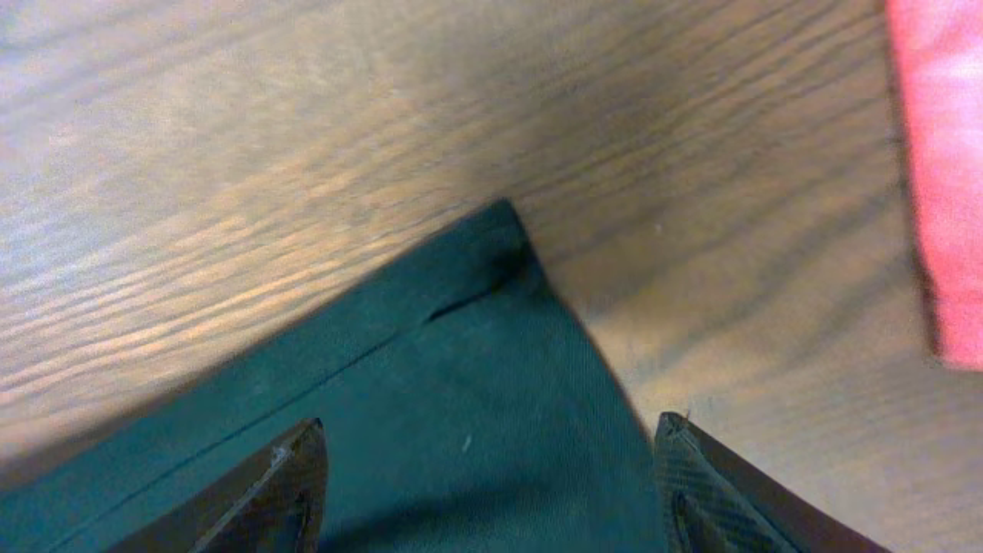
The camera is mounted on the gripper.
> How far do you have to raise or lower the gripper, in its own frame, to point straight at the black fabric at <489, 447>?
5.6 centimeters down
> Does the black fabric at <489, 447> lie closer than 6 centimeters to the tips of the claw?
no
